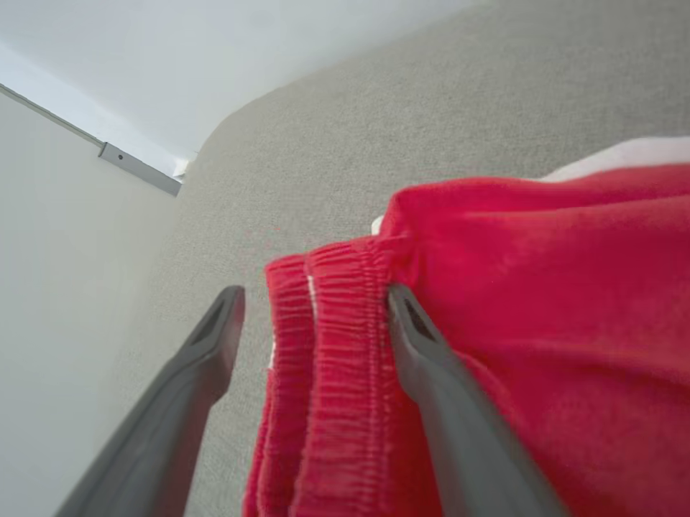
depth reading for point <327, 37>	461 mm
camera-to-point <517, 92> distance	173 mm
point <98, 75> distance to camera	662 mm
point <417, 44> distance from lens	260 mm
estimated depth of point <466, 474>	59 mm
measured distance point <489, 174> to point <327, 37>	393 mm
